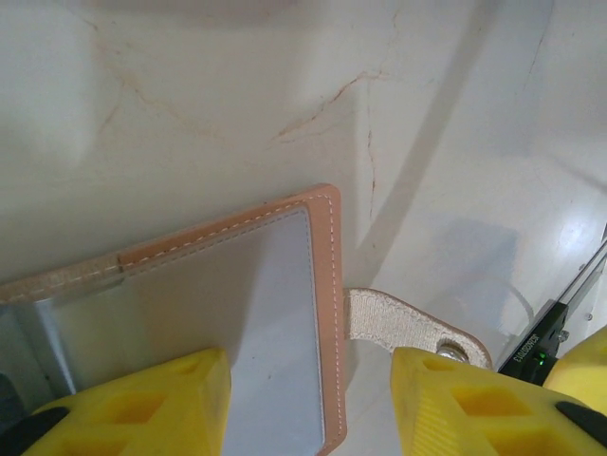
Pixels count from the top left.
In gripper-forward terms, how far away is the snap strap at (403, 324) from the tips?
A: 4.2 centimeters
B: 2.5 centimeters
B: 2.5 centimeters

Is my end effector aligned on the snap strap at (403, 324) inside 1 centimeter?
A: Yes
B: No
B: No

